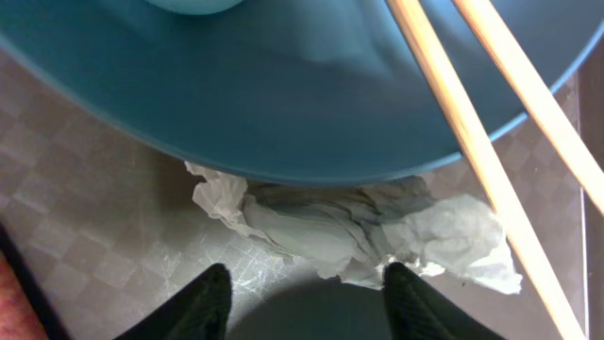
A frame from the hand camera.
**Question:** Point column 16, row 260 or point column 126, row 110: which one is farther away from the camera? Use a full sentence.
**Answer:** Out of point column 16, row 260 and point column 126, row 110, the one further from the camera is point column 16, row 260.

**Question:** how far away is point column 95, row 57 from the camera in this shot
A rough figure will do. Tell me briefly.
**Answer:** The depth of point column 95, row 57 is 8 cm.

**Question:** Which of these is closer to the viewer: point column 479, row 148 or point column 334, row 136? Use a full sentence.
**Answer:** Looking at point column 479, row 148 and point column 334, row 136, what sits nearer the lens is point column 479, row 148.

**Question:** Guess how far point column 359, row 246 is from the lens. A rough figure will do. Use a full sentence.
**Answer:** Along the camera's viewing axis, point column 359, row 246 is 9 cm out.

